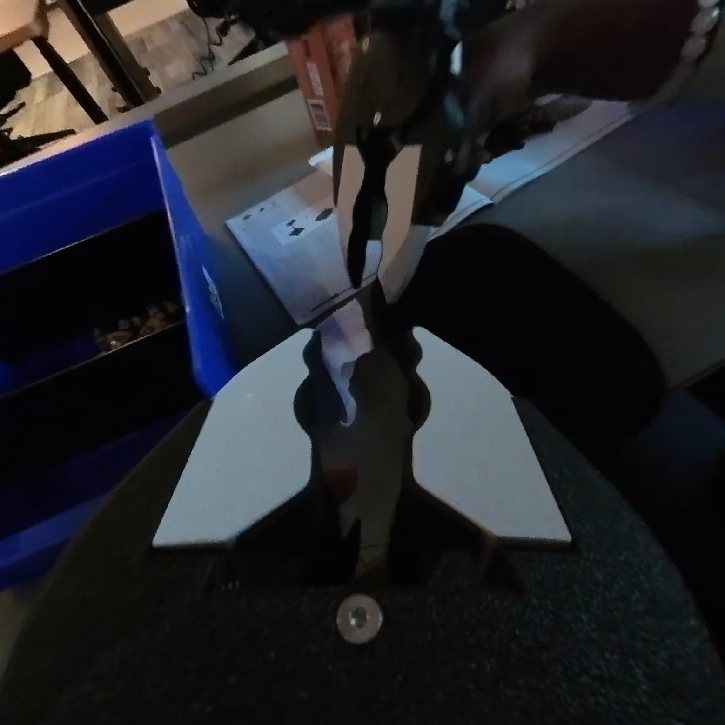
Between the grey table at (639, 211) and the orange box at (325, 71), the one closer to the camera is the grey table.
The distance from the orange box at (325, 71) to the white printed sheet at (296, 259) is 0.199m.
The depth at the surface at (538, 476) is 0.074m.
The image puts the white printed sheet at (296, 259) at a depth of 0.331m.
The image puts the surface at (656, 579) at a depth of 0.058m.
